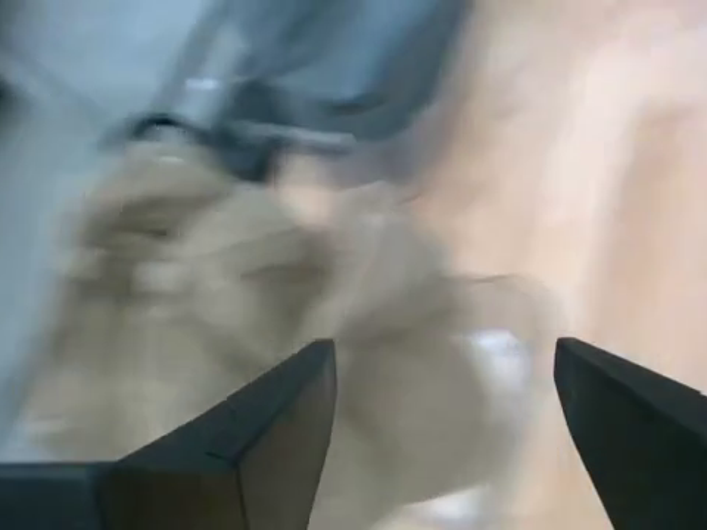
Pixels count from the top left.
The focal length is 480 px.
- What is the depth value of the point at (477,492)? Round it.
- 0.32 m.
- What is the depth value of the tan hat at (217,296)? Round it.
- 0.23 m.
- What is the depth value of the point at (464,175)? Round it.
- 0.41 m.
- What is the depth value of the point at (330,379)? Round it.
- 0.10 m.
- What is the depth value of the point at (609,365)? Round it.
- 0.08 m.
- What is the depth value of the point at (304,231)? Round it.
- 0.23 m.
